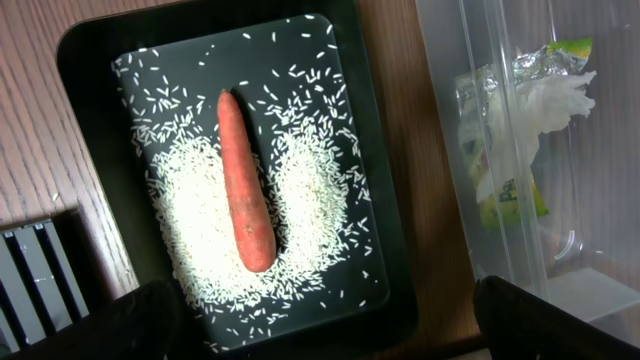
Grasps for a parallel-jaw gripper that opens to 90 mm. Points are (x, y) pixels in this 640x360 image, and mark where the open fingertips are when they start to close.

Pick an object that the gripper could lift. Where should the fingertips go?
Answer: [[212, 189], [274, 177]]

